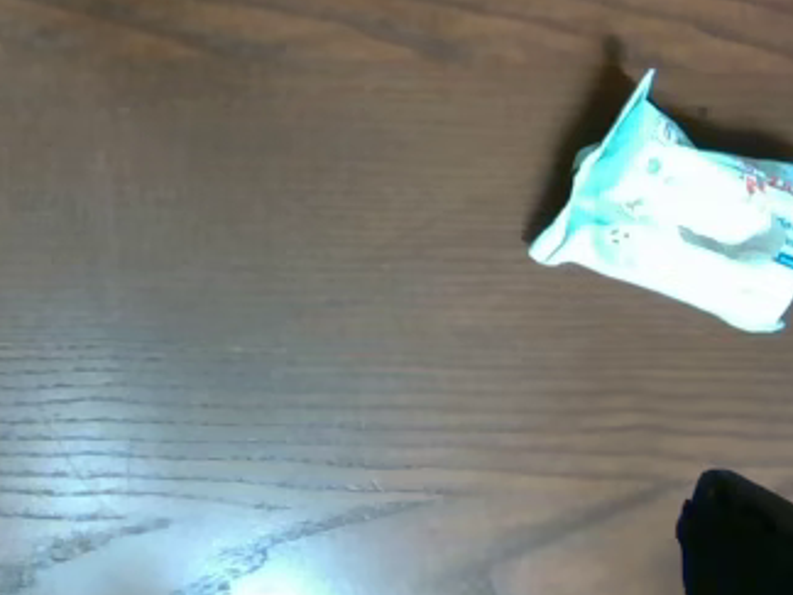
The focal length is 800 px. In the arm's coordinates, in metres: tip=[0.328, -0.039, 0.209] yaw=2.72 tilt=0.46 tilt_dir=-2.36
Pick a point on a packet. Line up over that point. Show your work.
Packet: at (691, 221)
Going straight down, the gripper lands at: (189, 307)
Gap right in the picture ≈ 0.190 m
Gap up in the picture ≈ 0.036 m
Picture right, in the arm's axes = (cos(yaw), sin(yaw)) = (cos(2.72), sin(2.72)) = (-0.912, 0.409)
Picture up, in the arm's axes = (-sin(yaw), cos(yaw)) = (-0.409, -0.912)
Move = gap right * picture right + gap up * picture up = 0.190 * (-0.912, 0.409) + 0.036 * (-0.409, -0.912) = (-0.188, 0.045) m
Target = tip + move = (0.328, -0.039) + (-0.188, 0.045) = (0.140, 0.006) m
Length of the move = sqrt((-0.188)^2 + 0.045^2) = 0.193 m
Lined up to begin with (within 0.02 m)? 0.193 >= 0.02, so no
